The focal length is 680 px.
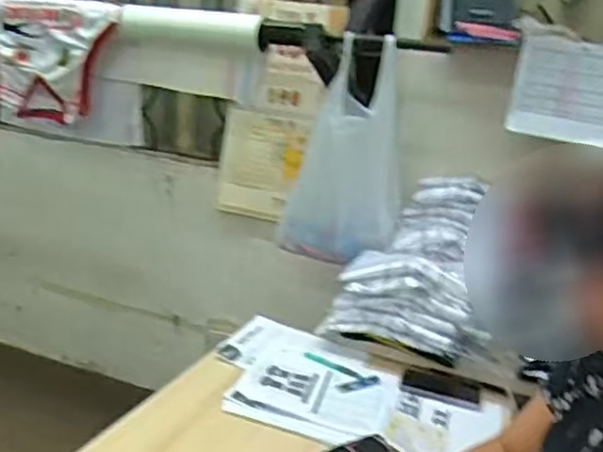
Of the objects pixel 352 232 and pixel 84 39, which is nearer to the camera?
pixel 352 232

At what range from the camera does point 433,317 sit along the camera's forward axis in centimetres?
137.0

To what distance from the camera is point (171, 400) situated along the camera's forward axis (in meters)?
1.219

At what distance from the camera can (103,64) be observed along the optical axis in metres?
1.822

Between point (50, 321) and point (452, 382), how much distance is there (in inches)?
72.47

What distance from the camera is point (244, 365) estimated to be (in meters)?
1.337

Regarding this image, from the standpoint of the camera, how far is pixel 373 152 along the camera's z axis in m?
1.567

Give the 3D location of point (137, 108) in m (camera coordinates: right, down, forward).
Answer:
(-0.456, -0.326, 1.917)

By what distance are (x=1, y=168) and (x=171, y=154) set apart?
0.742 m

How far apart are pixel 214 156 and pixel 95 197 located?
504 millimetres

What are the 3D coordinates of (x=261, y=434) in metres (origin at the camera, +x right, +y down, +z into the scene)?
(-0.066, 0.346, 1.133)

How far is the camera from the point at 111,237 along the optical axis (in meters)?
2.460

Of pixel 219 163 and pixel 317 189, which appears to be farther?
pixel 219 163

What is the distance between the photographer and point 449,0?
61.65 inches

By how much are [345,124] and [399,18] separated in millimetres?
483

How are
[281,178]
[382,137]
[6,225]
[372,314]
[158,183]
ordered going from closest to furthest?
1. [372,314]
2. [382,137]
3. [281,178]
4. [158,183]
5. [6,225]

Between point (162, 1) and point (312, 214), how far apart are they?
104.5 cm

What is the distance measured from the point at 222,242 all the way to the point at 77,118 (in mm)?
655

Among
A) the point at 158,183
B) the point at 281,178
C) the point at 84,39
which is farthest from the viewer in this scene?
the point at 158,183

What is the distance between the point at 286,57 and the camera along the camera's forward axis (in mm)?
2014

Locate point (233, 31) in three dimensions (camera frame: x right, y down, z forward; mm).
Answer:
(-164, -470, 1653)

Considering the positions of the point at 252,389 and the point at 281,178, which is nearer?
the point at 252,389

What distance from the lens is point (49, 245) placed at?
8.473 ft
